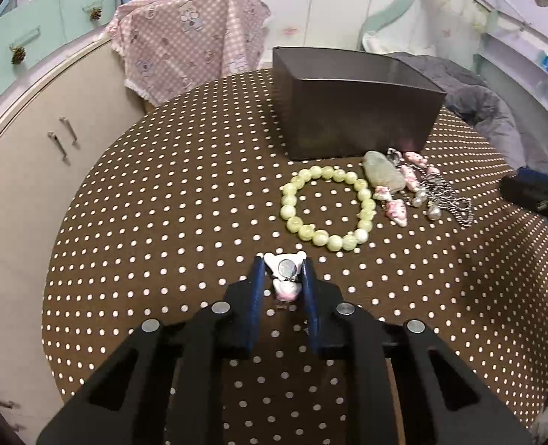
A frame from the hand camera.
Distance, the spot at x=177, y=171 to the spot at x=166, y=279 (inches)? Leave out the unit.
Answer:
3.5
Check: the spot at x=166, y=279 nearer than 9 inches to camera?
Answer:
yes
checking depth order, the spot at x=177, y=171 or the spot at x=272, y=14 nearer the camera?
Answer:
spot at x=177, y=171
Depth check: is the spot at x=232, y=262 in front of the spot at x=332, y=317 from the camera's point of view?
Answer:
no
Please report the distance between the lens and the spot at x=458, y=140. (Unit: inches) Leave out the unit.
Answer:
8.7
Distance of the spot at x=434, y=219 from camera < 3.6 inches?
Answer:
no
